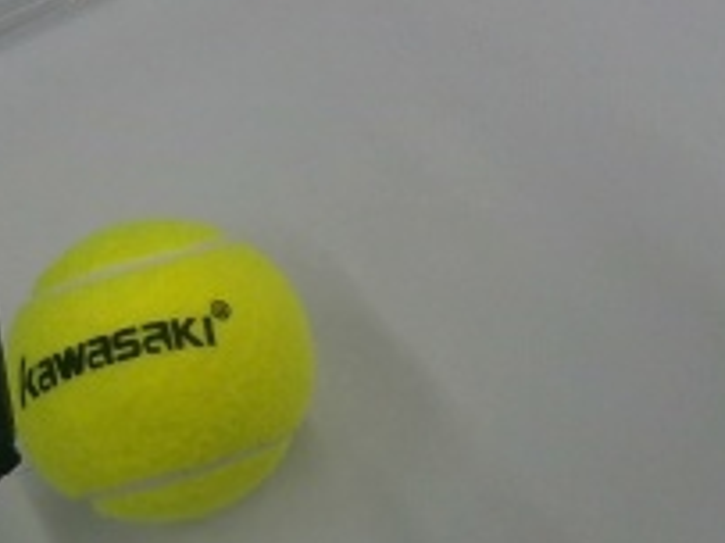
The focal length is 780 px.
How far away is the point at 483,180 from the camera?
0.247m

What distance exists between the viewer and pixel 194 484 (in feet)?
0.496

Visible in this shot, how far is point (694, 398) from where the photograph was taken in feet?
0.677

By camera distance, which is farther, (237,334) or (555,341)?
(555,341)

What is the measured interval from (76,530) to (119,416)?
6.3cm

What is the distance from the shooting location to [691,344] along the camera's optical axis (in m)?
0.215

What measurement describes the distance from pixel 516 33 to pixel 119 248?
18.4 cm

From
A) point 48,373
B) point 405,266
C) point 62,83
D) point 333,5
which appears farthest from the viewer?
point 333,5

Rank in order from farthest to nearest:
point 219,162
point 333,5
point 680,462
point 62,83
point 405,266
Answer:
point 333,5 → point 62,83 → point 219,162 → point 405,266 → point 680,462

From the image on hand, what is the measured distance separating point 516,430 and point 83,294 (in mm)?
113

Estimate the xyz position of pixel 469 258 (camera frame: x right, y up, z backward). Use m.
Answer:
(0.031, 0.003, -0.231)

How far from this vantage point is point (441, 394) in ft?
0.677

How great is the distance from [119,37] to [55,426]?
18.4cm

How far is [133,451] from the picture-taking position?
0.143 meters

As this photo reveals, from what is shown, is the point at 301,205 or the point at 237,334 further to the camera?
the point at 301,205

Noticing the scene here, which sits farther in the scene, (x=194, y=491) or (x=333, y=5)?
(x=333, y=5)

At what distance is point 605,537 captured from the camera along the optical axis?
0.185 metres

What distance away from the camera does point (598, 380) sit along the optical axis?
209 mm

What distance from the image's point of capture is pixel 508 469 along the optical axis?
0.195 meters

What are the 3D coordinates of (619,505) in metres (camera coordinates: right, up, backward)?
(0.063, -0.057, -0.190)

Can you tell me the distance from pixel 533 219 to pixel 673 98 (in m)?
0.073

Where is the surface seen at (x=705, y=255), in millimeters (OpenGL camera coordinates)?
(100, 4, -231)

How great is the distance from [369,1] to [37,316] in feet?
0.631
